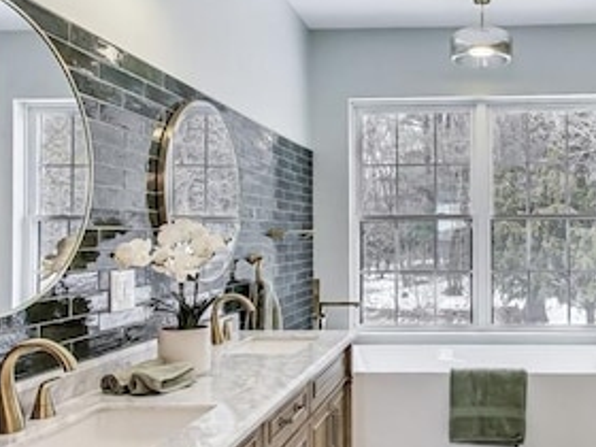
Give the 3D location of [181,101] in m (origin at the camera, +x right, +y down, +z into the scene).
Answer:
(-0.43, -0.47, 2.66)

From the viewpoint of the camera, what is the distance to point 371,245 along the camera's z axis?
445cm

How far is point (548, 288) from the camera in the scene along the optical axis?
4062 mm

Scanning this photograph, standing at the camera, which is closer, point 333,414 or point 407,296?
point 333,414

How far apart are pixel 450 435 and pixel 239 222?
5.08 feet

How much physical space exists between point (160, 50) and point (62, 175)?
786 mm

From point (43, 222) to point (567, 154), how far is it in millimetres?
3415

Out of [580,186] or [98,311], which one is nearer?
[98,311]

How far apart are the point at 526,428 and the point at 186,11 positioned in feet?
8.37

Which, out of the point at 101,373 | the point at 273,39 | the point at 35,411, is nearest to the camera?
the point at 35,411

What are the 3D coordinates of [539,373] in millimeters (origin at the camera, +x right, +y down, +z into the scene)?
(1253, 783, 3002)

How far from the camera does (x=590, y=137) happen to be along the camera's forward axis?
13.3ft

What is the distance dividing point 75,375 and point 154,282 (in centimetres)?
55

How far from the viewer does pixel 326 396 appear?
8.11 feet

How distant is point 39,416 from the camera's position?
169 centimetres

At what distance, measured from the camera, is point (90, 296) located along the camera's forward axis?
207 centimetres

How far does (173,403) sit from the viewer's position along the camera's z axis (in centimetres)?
178

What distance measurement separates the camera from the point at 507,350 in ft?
13.0

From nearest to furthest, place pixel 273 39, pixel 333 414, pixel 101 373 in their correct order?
1. pixel 101 373
2. pixel 333 414
3. pixel 273 39

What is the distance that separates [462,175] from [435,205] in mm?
288

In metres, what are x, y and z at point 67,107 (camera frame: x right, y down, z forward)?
(-0.62, -0.32, 1.98)

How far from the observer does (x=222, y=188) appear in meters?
2.97

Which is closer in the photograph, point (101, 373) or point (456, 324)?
point (101, 373)
